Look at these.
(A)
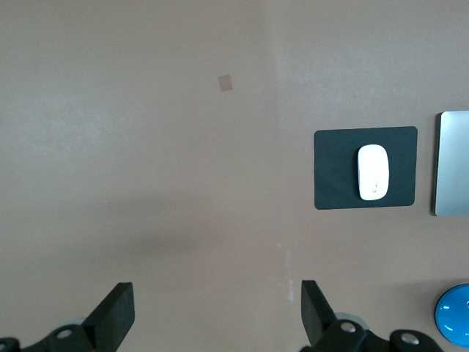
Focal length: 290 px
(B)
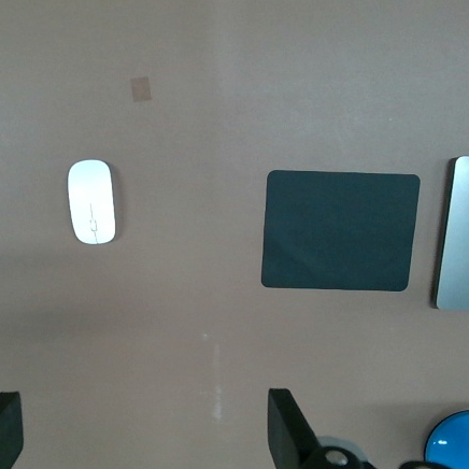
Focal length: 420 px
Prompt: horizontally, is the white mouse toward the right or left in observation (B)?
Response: left

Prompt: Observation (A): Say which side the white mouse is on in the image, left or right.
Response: right

